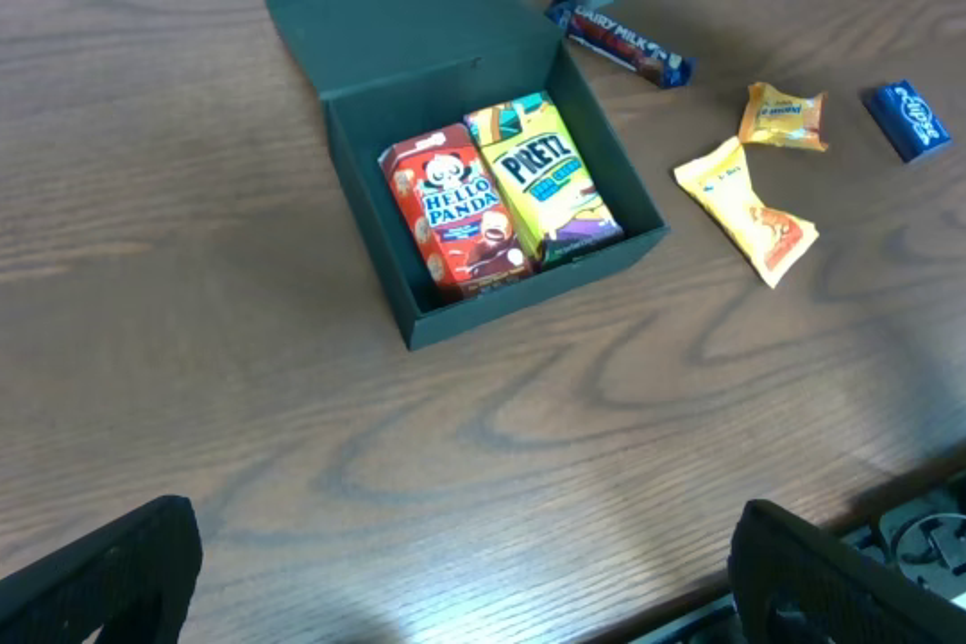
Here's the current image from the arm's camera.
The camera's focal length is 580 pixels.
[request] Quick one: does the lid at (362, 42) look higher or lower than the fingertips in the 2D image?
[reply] higher
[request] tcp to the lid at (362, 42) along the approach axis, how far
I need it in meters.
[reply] 0.433
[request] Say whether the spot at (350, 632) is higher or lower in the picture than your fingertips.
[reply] lower
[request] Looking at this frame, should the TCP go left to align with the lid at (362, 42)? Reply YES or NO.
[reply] YES
